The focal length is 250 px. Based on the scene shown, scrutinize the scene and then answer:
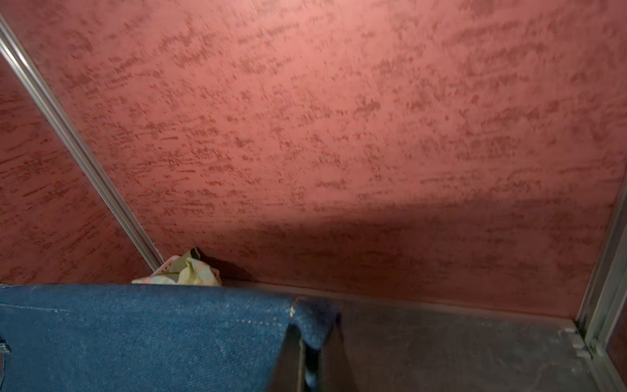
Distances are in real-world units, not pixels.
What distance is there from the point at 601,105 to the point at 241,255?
2.630ft

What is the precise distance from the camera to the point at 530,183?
0.426 m

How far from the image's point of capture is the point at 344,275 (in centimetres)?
68.7

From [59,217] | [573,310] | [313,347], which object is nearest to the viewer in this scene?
[313,347]

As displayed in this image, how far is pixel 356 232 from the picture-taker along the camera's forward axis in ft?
1.937

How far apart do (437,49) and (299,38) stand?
0.209 m

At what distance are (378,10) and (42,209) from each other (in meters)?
0.929

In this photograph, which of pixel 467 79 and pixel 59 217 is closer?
pixel 467 79

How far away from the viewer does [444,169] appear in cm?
45.2

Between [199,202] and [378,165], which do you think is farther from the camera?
[199,202]

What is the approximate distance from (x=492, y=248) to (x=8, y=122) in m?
1.151

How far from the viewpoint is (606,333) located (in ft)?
1.623

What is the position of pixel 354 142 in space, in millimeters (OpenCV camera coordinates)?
(76, -93, 471)

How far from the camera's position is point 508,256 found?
0.512 m

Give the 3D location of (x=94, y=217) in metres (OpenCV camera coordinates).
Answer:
(-0.684, 0.061, 0.780)

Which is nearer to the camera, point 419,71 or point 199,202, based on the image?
point 419,71

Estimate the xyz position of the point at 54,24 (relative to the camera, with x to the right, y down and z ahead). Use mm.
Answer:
(-577, -358, 528)

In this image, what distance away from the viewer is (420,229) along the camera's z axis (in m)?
0.537

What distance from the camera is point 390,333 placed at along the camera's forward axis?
1.956ft

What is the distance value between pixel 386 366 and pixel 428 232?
0.270 m

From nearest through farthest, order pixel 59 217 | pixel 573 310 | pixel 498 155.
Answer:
pixel 498 155, pixel 573 310, pixel 59 217

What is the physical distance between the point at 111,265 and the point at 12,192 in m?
0.318

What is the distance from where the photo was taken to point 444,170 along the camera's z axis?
1.490 feet
